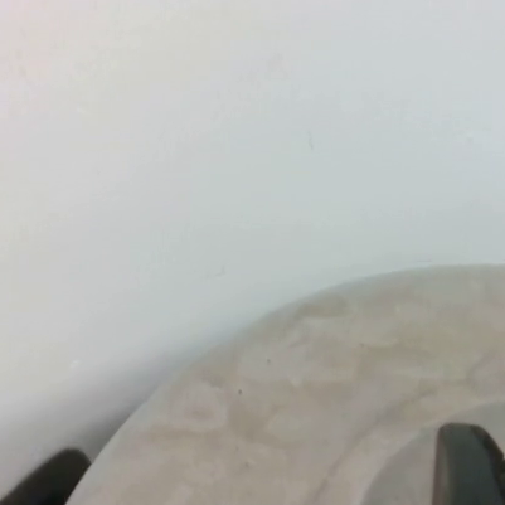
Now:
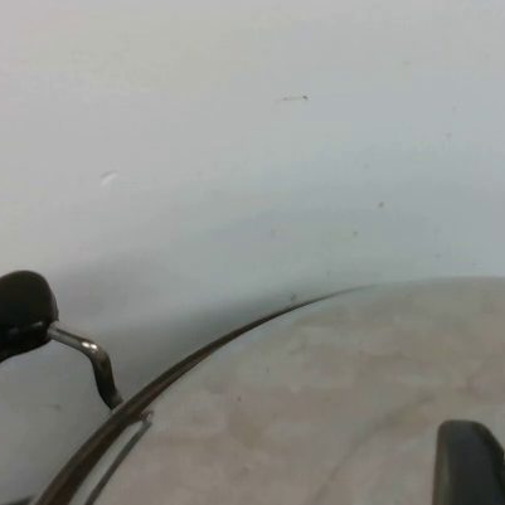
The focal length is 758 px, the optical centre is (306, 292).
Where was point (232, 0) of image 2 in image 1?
[159, 239]
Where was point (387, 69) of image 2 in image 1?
[292, 256]
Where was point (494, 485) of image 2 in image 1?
on the gripper
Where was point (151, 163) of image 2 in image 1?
[119, 361]
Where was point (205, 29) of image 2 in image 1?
[143, 263]
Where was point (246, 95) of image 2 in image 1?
[184, 298]
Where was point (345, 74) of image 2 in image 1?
[260, 267]
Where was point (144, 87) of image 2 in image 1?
[103, 311]
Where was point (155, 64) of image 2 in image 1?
[109, 294]
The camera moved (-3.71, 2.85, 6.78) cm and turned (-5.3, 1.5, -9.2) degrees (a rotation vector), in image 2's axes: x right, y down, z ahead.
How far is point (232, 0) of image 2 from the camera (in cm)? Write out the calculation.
In image 1: (159, 239)
Lens distortion: small
Without the rotation = (159, 239) rotated by (5.3, -1.5, 9.2) degrees = (153, 143)
Shift in y = 143 - 0 = 143 px
Pixels from centre = 143 - 292 = -149 px
Depth = (focal length * move down - pixels from centre * move ahead) / shift = (758 * 2.85 - (-149) * 6.78) / 143 = (2160.3 - (-1010.22)) / 143 = 3170.52 / 143 = 22.2 cm
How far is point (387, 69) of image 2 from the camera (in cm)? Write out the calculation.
In image 1: (292, 256)
Lens distortion: small
Without the rotation = (292, 256) rotated by (5.3, -1.5, 9.2) degrees = (284, 182)
Shift in y = 182 - 69 = 113 px
Pixels from centre = 182 - 292 = -110 px
Depth = (focal length * move down - pixels from centre * move ahead) / shift = (758 * 2.85 - (-110) * 6.78) / 113 = (2160.3 - (-745.8)) / 113 = 2906.1 / 113 = 25.7 cm
